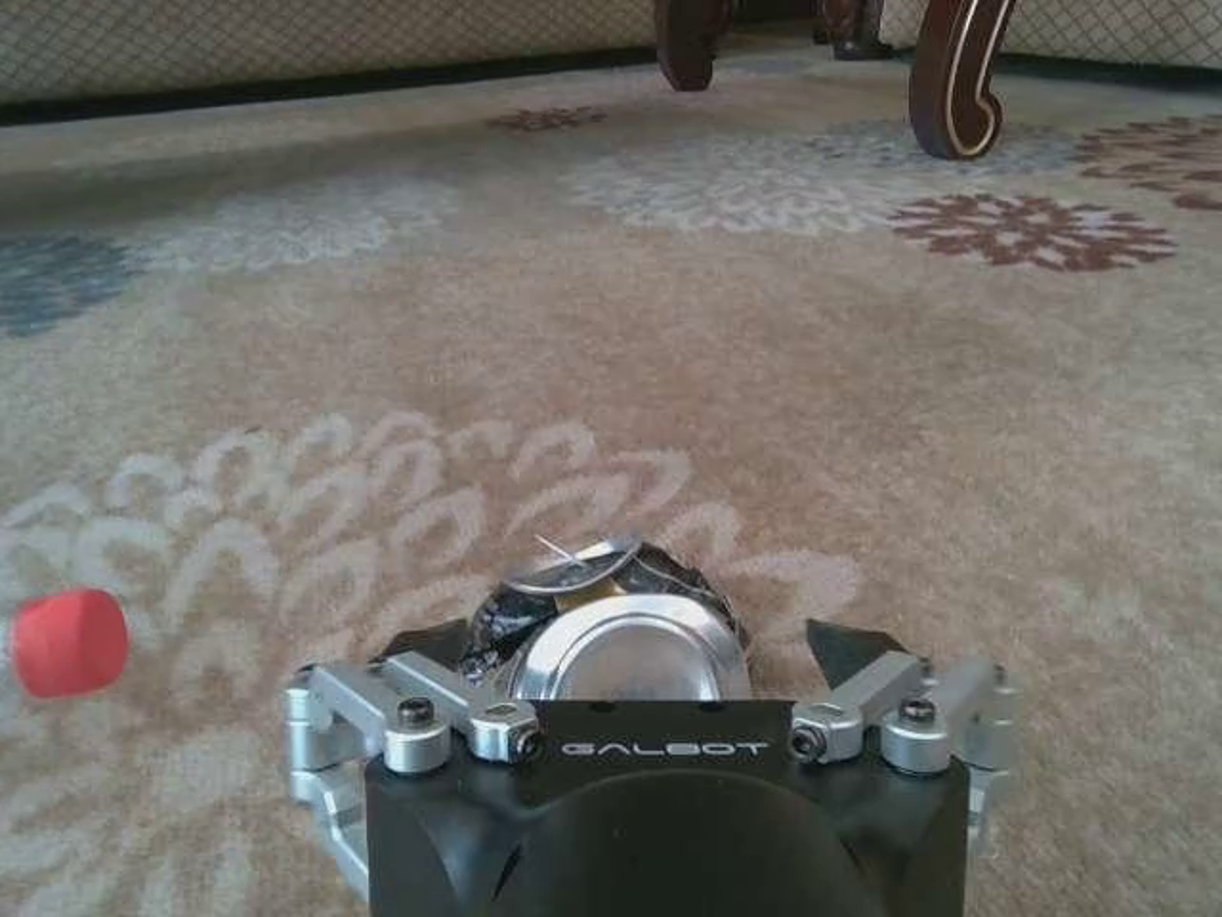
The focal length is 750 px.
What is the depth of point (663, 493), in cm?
33.7
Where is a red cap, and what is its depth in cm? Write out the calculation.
Position in the image: (71, 644)
Opposite edges: (56, 594), (73, 696)
Apparent span = √((73 - 56)² + (696 - 594)²) = 103 px
Physical span ≈ 3.1 cm
Distance = focal length · physical span / apparent span = 750 · 3.1 / 103 = 22.6 cm
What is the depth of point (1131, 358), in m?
0.422
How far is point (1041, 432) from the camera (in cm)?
36.3
